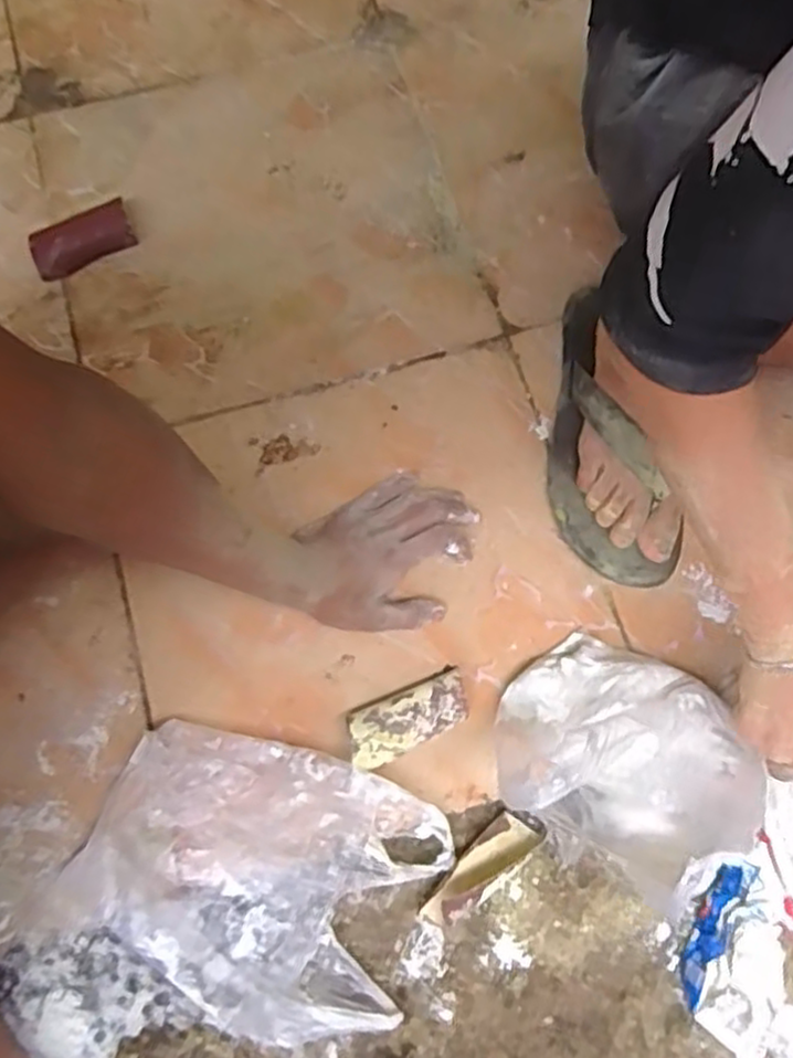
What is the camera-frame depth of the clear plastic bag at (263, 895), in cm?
57.3
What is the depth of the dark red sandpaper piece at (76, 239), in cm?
76.2
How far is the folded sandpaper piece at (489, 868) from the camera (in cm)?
57.6
